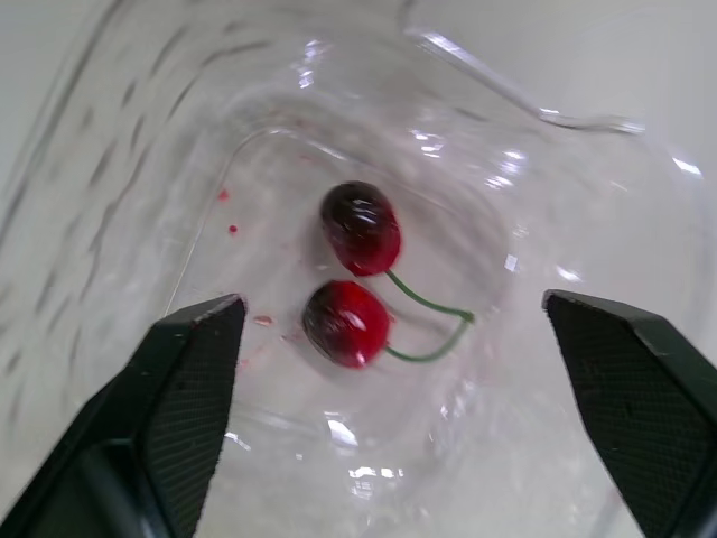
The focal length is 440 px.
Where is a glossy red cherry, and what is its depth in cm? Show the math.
Pixel: (362, 230)
Opposite edges: (345, 183), (377, 273)
Size in pixels = sqrt((377 - 345)**2 + (273 - 183)**2) = 96 px
Actual size ~ 3.2 cm
Depth = focal length * actual size / size in pixels = 440 * 3.2 / 96 = 14.7 cm
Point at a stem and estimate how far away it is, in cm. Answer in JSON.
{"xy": [464, 314], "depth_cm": 16.7}
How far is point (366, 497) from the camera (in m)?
0.167
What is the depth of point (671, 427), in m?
0.063
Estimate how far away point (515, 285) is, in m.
0.168
